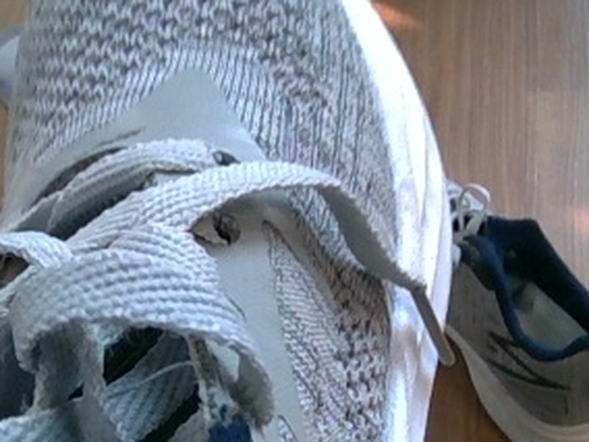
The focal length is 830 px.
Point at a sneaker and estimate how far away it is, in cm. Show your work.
Position in the image: (552, 378)
Endpoints: (470, 372), (576, 279)
Size in pixels = √((576 - 470)² + (372 - 279)²) = 141 px
Actual size ≈ 9.0 cm
Distance = focal length · actual size / size in pixels = 830 · 9.0 / 141 = 53.0 cm
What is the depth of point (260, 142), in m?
0.15
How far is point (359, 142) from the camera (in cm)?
15.1
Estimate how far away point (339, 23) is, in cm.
16.2
